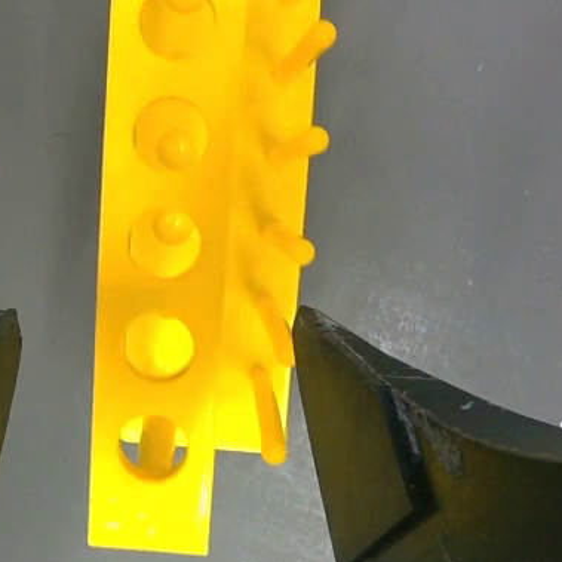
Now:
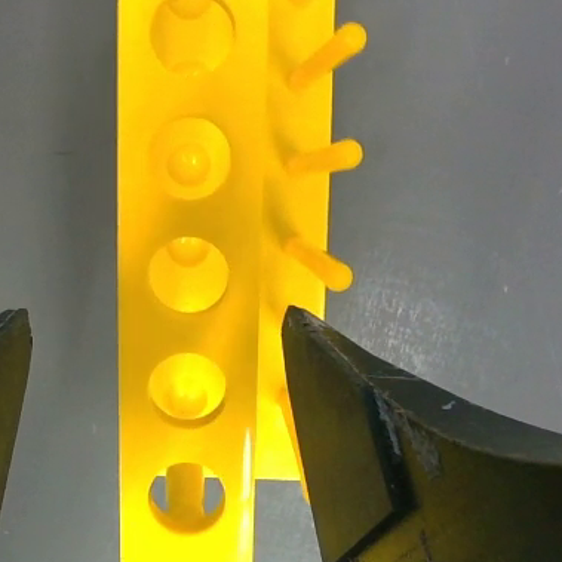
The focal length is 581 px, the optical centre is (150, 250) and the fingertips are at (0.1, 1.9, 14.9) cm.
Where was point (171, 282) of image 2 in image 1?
[148, 249]
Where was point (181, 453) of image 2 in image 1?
[148, 405]
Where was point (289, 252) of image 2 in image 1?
[267, 236]
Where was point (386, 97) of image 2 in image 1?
[366, 95]
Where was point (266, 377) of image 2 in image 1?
[236, 348]
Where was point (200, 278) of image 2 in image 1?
[175, 246]
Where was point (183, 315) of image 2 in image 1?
[157, 279]
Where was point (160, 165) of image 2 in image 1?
[144, 145]
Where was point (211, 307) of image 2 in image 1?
[183, 274]
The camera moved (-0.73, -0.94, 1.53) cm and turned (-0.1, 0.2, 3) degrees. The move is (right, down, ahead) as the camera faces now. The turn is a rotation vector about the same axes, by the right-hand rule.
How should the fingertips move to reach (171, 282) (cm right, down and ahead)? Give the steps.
Same point in image 1: (148, 249)
Lens distortion: small
Without the rotation = (148, 249) rotated by (0.1, -0.2, -3) degrees = (146, 248)
Disparity in y = 248 - 282 = -34 px
Pixels from centre = 248 - 250 = -2 px
Depth = (focal length * move down - pixels from centre * move ahead) / disparity = (581 * (-0.94) - (-2) * 1.53) / (-34) = (-546.14 - (-3.06)) / (-34) = -543.08 / (-34) = 16.0 cm
Right of the camera = (x - centre x) * depth / focal length = (171 - 150) * 16.0 / 581 = 0.6 cm
Down from the camera = (y - centre y) * depth / focal length = (282 - 250) * 16.0 / 581 = 0.9 cm
Offset = (right, down, depth) - fingertips = (0.6, 0.9, 16.0) - (0.1, 1.9, 14.9) = (0.5, -1.0, 1.1) cm
Between the fingers? maybe
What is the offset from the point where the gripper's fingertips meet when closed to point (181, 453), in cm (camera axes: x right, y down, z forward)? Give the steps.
Same point in image 1: (148, 405)
Lens distortion: small
Without the rotation = (148, 405) rotated by (0.1, -0.2, -3) degrees = (154, 404)
Disparity in y = 404 - 453 = -49 px
Pixels from centre = 404 - 250 = 154 px
Depth = (focal length * move down - pixels from centre * move ahead) / disparity = (581 * (-0.94) - 154 * 1.53) / (-49) = (-546.14 - 235.62) / (-49) = -781.76 / (-49) = 16.0 cm
Right of the camera = (x - centre x) * depth / focal length = (181 - 150) * 16.0 / 581 = 0.9 cm
Down from the camera = (y - centre y) * depth / focal length = (453 - 250) * 16.0 / 581 = 5.6 cm
Offset = (right, down, depth) - fingertips = (0.9, 5.6, 16.0) - (0.1, 1.9, 14.9) = (0.8, 3.7, 1.1) cm
Between the fingers? no
